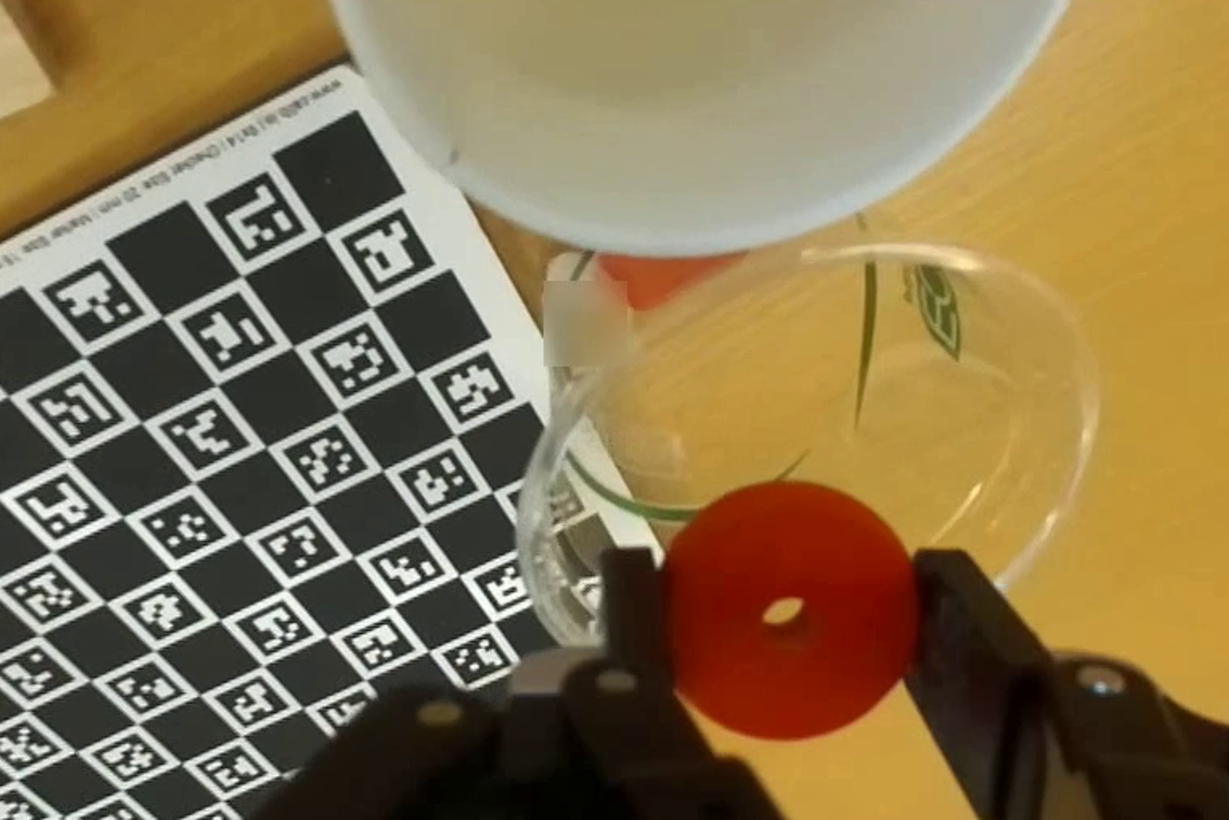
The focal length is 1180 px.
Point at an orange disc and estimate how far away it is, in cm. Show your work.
Position in the image: (795, 675)
Endpoints: (786, 481), (798, 740)
Span in pixels = sqrt((798 - 786)**2 + (740 - 481)**2) = 259 px
True span ~ 3.7 cm
Depth = focal length * true span / span in pixels = 1180 * 3.7 / 259 = 16.9 cm
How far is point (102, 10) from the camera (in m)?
0.22
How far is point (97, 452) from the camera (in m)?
0.27
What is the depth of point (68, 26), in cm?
22.3
